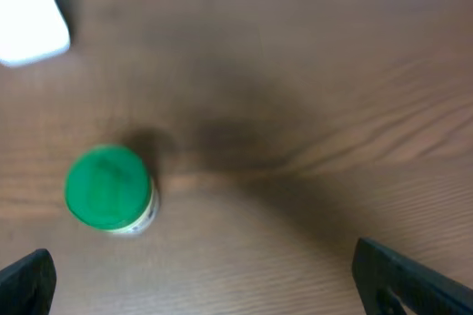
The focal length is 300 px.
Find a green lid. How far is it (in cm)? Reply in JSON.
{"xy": [107, 189], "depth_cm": 22.4}
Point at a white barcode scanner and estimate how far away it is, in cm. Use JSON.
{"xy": [21, 30], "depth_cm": 32.5}
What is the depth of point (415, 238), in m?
0.30
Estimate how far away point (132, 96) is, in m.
0.34
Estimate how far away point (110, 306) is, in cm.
27.9
